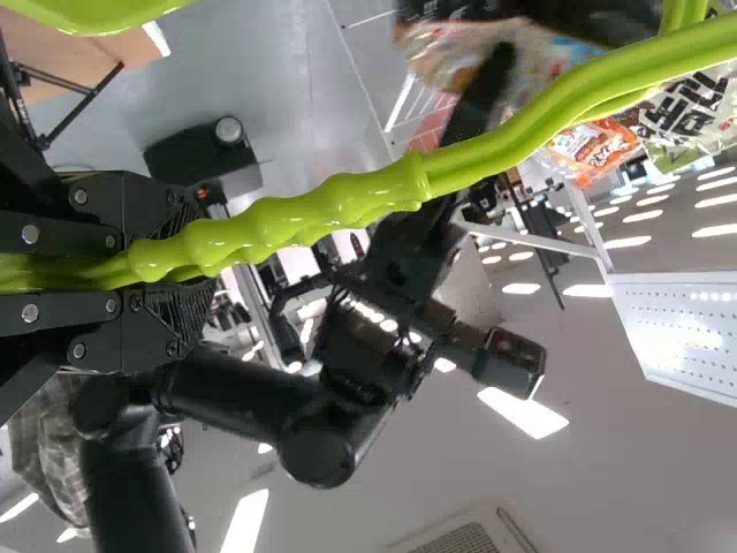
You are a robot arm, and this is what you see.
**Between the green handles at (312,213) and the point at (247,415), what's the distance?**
Roughly 356 millimetres.

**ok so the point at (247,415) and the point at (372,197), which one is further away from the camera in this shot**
The point at (247,415).

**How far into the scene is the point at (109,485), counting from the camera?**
Roughly 454 millimetres.

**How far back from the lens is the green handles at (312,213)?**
Roughly 124 millimetres.

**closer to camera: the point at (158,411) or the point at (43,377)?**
The point at (43,377).

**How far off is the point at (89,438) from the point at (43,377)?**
Roughly 414 millimetres.

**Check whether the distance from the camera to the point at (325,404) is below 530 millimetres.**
Yes.

